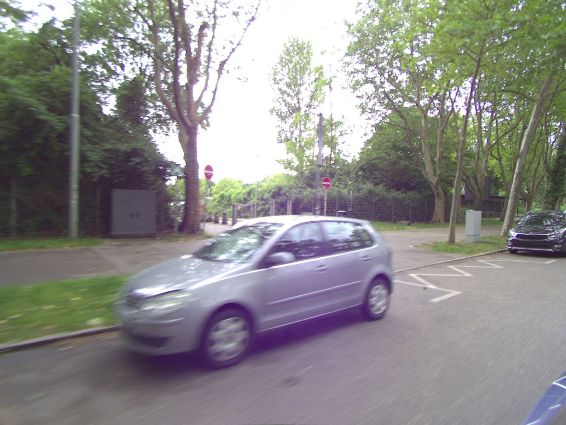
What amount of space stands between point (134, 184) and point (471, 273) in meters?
12.6

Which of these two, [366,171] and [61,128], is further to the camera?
[366,171]

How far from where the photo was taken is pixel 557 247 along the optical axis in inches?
466

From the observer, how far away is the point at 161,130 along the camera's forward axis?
88.5ft

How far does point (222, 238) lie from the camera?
4998 millimetres

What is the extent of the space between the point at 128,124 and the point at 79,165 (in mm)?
3758

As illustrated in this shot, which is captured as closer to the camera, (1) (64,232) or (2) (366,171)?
(1) (64,232)

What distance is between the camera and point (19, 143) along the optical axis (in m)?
11.9

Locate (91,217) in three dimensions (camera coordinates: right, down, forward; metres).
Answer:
(-7.28, 0.20, 13.32)

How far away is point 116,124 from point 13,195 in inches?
220

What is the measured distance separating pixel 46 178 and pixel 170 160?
4138 mm

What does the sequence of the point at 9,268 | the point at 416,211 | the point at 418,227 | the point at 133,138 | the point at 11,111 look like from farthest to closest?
1. the point at 416,211
2. the point at 418,227
3. the point at 133,138
4. the point at 11,111
5. the point at 9,268

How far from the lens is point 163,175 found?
13962 mm

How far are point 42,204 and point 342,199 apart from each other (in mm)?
16662

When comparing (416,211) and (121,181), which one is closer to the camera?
(121,181)

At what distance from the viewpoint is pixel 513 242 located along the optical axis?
41.9 ft

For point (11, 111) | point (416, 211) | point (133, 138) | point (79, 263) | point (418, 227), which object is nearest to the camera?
point (79, 263)

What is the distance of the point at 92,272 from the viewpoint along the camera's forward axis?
24.0 ft

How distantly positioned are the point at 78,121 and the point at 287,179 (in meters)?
18.3

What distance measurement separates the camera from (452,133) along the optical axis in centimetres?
3859

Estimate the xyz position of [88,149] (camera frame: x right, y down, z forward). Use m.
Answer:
(-6.79, -2.11, 12.26)

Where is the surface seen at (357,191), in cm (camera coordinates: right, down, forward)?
(520, -139, 2456)

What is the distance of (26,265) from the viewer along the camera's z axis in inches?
304
